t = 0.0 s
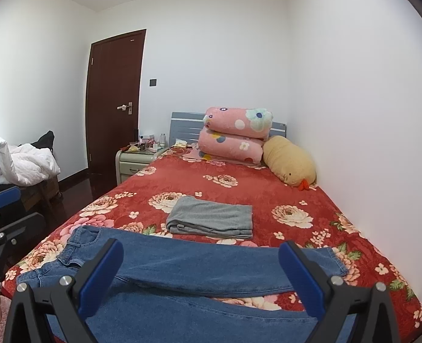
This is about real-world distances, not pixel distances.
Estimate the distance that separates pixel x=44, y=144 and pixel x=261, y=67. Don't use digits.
Two hundred forty-seven centimetres.
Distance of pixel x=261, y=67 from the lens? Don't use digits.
One hundred seventy-eight centimetres.
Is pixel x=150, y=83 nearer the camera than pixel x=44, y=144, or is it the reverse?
Pixel x=44, y=144.
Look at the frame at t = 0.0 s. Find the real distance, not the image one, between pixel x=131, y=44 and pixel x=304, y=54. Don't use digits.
Two hundred centimetres.
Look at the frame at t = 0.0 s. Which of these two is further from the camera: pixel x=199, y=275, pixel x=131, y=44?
Pixel x=131, y=44.
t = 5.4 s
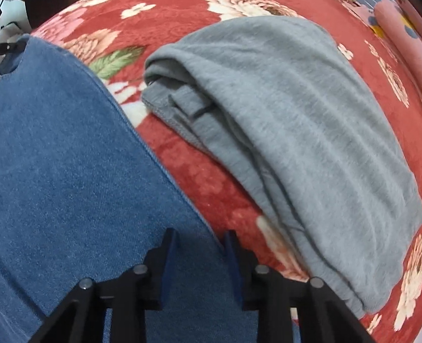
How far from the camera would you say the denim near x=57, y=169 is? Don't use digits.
Eleven centimetres.
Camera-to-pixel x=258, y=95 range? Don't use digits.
Twelve centimetres.
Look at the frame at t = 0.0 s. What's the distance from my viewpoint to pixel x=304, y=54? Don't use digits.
One hundred twenty-three centimetres.
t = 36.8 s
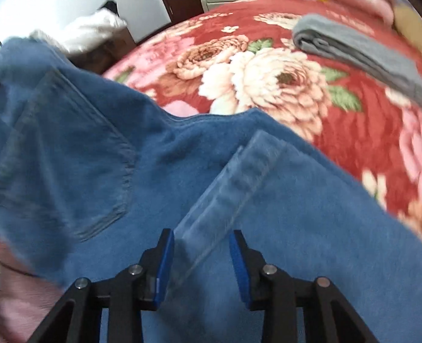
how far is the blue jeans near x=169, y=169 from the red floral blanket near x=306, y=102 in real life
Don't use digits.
Seventeen centimetres.
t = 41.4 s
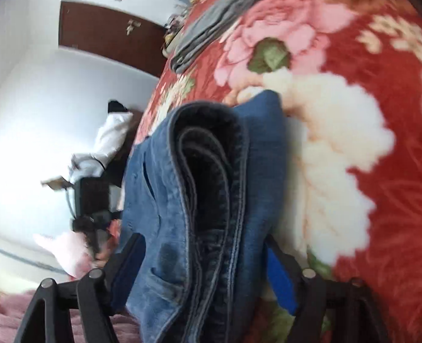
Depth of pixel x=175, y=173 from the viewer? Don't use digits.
Eleven centimetres.
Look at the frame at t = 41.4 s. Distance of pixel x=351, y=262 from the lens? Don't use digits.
Six centimetres.
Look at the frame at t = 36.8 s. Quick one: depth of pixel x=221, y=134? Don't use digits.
Fifteen centimetres.
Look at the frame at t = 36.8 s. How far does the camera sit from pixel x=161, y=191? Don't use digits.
Fifteen centimetres.
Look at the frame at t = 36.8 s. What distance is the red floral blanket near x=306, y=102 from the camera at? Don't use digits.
Eighteen centimetres.
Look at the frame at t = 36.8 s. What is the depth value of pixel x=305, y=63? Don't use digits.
Twenty-three centimetres.
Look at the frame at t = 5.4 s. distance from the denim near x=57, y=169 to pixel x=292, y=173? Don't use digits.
Seventeen centimetres.
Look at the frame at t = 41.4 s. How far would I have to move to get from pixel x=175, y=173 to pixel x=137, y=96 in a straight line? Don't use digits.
Two hundred sixty-four centimetres.
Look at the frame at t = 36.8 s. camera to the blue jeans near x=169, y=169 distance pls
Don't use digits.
Sixteen centimetres.
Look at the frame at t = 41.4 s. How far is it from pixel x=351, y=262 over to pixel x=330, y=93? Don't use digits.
Ten centimetres.
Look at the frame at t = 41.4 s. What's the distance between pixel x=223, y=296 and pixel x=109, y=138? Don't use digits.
One hundred forty-eight centimetres.
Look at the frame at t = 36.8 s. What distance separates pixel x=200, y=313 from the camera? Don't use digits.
Ten centimetres.
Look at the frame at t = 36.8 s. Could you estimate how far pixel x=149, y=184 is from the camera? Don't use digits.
Sixteen centimetres.
